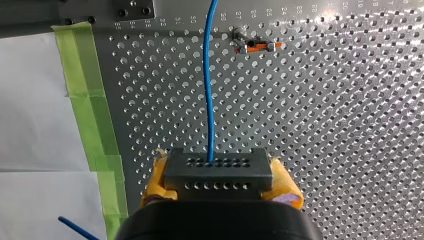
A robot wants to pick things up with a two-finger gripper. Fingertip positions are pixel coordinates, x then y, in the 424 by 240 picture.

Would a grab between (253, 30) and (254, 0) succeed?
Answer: No

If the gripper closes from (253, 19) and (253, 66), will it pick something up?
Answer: Yes

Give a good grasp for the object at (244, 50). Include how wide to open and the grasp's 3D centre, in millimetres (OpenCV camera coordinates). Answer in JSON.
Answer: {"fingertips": [[253, 25], [253, 60]], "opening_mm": 31, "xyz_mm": [38, -79, 281]}

